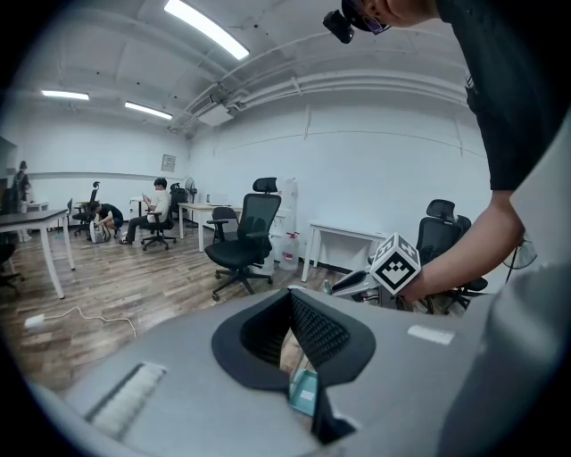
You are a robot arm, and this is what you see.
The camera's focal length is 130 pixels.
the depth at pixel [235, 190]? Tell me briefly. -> The depth is 2.73 m.
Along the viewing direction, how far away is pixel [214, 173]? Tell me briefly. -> It's about 3.06 m away.
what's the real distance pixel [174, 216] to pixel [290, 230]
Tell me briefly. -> Close to 3.96 m.
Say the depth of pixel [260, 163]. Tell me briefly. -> Pixel [260, 163] sits about 2.39 m away.
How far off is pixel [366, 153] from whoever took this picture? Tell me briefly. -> Around 1.60 m.
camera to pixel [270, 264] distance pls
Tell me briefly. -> About 1.64 m from the camera.
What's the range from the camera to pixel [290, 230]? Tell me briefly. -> Pixel [290, 230] sits about 2.09 m away.
